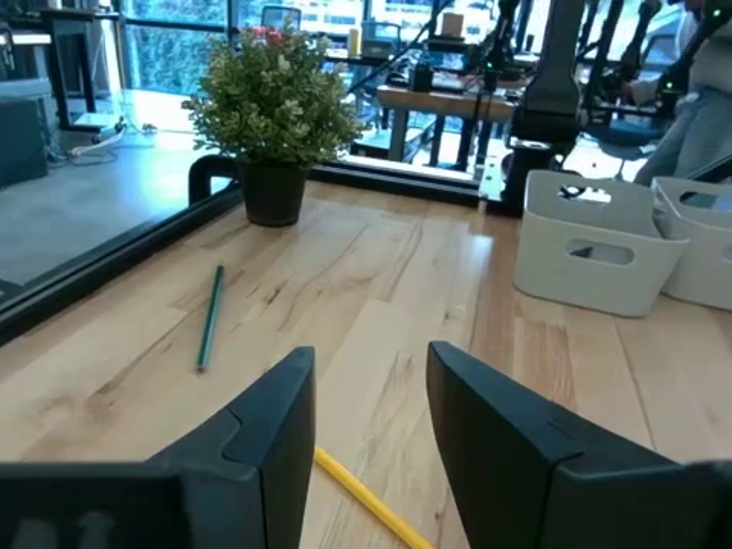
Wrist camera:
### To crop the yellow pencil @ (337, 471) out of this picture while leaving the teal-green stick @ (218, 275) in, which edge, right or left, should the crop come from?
right

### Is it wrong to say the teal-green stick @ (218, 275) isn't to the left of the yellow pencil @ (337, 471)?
yes

